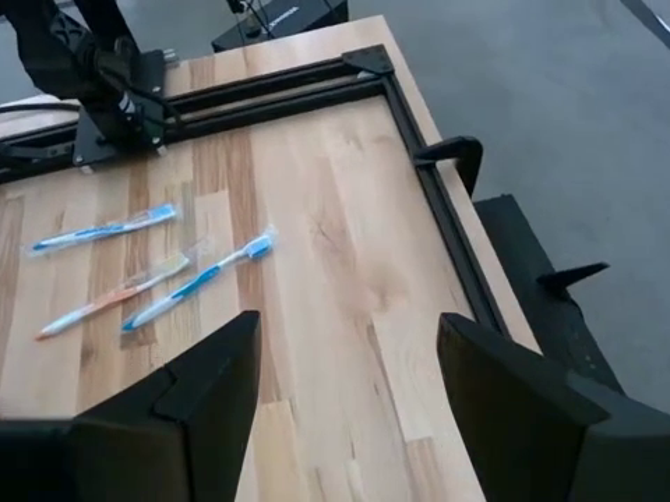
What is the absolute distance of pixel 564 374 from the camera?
0.075 m

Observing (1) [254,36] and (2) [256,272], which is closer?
(2) [256,272]

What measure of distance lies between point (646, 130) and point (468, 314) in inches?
64.90

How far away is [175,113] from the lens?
1.994ft

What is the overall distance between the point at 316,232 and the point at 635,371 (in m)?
1.150

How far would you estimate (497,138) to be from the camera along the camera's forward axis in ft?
5.610

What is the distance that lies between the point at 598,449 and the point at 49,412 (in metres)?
0.507

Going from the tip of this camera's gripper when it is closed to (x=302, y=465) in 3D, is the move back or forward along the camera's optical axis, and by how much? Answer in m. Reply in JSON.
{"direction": "forward", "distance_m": 0.280}

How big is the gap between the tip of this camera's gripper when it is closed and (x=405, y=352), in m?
0.340

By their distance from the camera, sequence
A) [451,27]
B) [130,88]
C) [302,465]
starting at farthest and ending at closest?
[451,27] > [130,88] > [302,465]

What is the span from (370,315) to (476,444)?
370 mm

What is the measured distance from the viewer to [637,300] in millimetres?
1346

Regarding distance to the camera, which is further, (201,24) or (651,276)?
(201,24)

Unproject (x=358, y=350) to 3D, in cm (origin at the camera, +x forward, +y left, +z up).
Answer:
(43.9, -2.2, -9.6)

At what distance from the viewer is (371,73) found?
2.024ft

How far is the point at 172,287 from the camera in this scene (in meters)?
0.491

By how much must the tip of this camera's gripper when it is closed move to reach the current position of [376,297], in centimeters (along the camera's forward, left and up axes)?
(35.7, -3.8, -2.9)

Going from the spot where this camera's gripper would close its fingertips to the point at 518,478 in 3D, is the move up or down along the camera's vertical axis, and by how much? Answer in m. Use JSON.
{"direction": "down", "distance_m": 0.018}

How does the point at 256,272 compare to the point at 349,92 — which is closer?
the point at 256,272

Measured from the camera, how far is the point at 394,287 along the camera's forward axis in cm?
47.0

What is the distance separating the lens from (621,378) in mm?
1235

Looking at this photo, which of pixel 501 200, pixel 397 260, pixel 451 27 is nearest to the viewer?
pixel 397 260

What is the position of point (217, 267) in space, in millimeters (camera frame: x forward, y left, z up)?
(494, 131, -18)

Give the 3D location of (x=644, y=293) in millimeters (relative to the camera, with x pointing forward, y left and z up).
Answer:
(1357, -893, -124)

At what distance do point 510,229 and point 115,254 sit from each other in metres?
0.717

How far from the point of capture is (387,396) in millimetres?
415

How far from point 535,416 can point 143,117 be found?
0.625 meters
